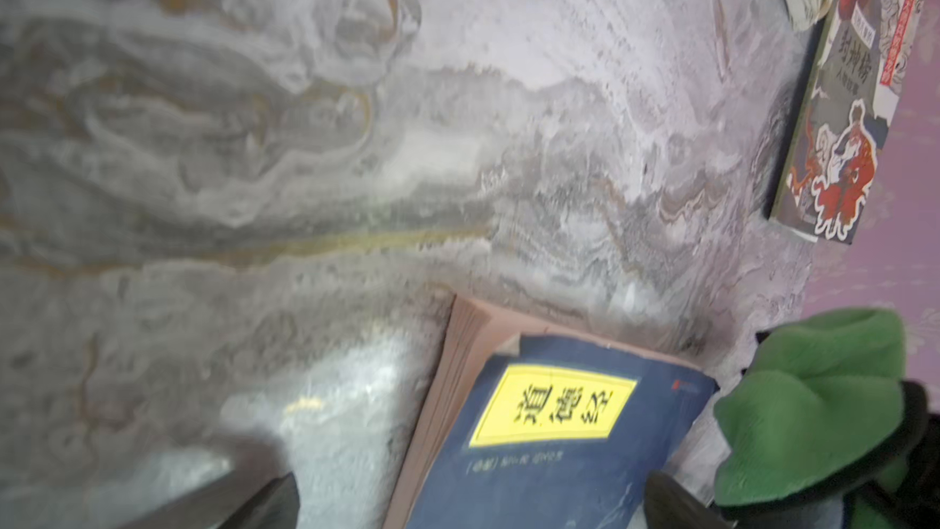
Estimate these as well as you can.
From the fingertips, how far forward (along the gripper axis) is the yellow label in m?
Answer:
0.047m
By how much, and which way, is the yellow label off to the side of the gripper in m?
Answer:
right: 0.031m
